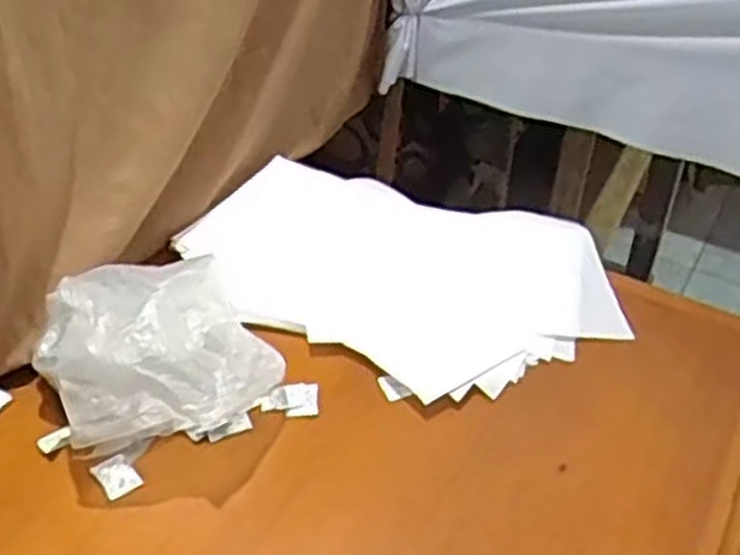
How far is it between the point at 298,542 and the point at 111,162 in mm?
397

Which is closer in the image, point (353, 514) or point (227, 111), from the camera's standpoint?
point (353, 514)

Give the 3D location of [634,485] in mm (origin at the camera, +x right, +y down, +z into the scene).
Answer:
(228, 179, 768)

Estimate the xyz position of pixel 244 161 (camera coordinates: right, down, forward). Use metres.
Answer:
(-0.150, -0.139, 1.073)

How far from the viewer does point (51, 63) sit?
2.488 ft

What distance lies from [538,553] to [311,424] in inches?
8.97

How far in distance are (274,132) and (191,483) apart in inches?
19.86

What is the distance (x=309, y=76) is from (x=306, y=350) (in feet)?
1.40

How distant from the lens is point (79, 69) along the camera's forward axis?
31.28 inches

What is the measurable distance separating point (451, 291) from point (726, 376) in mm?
316

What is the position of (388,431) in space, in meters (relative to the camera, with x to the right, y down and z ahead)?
(0.017, 0.139, 0.804)

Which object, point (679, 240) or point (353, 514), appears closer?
point (353, 514)

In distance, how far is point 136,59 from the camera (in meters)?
0.85

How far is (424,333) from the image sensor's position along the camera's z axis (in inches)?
40.87

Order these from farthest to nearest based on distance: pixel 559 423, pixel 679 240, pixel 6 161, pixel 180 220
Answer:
1. pixel 679 240
2. pixel 180 220
3. pixel 559 423
4. pixel 6 161

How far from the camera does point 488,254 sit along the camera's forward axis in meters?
1.04

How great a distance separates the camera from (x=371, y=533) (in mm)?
726

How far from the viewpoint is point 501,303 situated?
1.02 m

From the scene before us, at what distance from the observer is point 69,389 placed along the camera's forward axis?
72.0cm

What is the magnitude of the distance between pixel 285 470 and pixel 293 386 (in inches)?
3.50

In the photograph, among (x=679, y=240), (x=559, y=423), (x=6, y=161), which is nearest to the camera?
(x=6, y=161)

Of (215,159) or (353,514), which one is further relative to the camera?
(215,159)

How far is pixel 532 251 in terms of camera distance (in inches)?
40.53
